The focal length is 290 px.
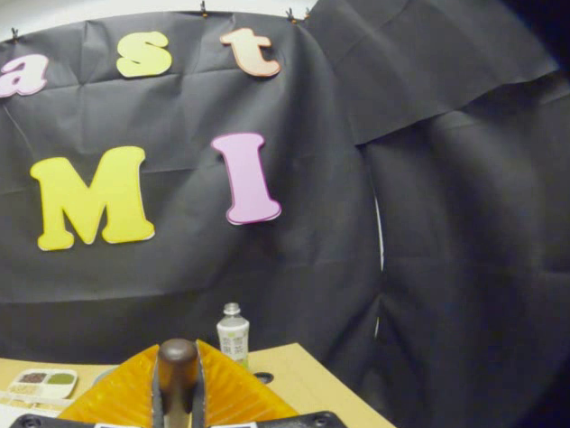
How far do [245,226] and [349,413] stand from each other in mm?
635

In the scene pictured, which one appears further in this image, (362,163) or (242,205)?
(362,163)

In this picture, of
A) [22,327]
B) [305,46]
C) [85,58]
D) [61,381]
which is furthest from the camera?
[305,46]

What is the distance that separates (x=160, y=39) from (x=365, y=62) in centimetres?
74.1

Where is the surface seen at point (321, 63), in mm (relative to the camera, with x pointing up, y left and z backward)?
(673, -207, -1017)

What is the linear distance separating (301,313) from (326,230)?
1.016ft

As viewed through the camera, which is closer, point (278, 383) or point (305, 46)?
point (278, 383)

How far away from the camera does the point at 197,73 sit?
87.0cm

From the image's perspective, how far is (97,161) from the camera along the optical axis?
697 millimetres

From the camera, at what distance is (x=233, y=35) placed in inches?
37.11

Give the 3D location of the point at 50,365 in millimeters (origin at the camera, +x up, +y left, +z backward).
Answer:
(-464, 561, -467)

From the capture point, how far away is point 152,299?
0.712 metres

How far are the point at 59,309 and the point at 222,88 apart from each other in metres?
0.954

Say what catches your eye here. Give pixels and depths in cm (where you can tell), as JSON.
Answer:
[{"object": "wooden table", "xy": [315, 390], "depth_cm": 47.6}, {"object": "spoon", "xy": [178, 386], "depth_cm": 8.8}, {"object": "small divided dish", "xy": [44, 383], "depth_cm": 36.4}, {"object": "small clear bottle", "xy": [234, 334]}]

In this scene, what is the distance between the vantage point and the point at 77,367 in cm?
49.2

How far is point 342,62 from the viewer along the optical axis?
3.104ft

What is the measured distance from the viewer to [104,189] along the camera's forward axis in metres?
0.698

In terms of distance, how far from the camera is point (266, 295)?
85.8cm
